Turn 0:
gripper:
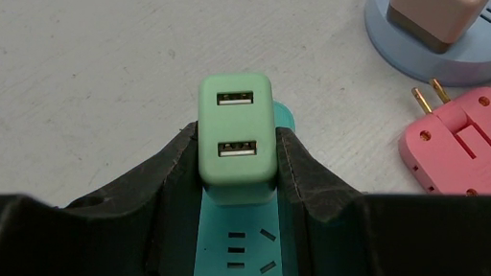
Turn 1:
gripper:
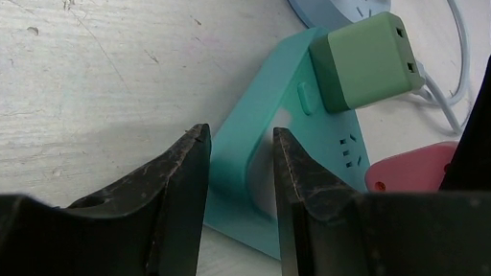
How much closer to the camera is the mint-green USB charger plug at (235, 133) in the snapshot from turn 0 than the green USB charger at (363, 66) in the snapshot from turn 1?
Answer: 2.3 inches
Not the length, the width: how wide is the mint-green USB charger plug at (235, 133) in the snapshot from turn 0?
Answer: 1.0 inches
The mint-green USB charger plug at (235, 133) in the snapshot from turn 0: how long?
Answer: 1.8 inches
